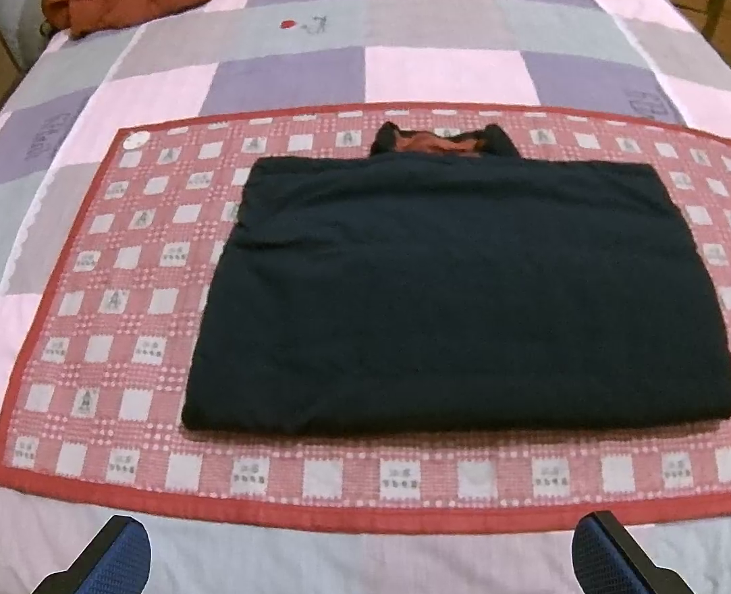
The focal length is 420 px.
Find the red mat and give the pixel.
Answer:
[92, 234]

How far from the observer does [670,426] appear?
0.372 meters

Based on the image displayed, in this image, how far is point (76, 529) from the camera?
14.06 inches

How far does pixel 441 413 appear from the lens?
0.394 metres

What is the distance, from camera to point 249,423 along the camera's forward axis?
403 millimetres

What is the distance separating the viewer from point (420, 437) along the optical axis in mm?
402

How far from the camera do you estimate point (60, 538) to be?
0.349 meters

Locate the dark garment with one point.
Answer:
(465,295)
